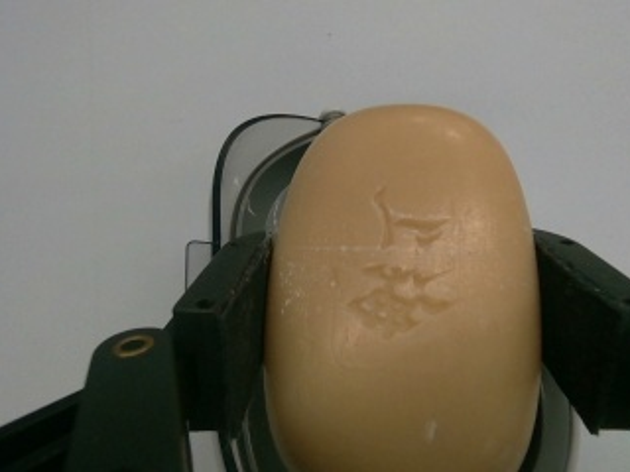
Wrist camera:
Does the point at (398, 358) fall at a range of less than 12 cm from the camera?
Yes
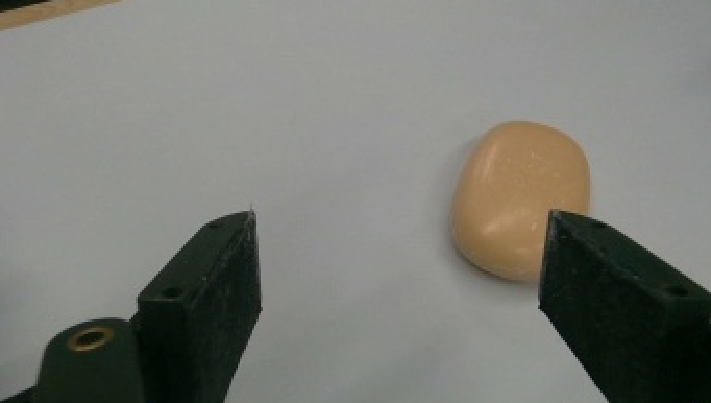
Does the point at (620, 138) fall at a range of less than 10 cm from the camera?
No
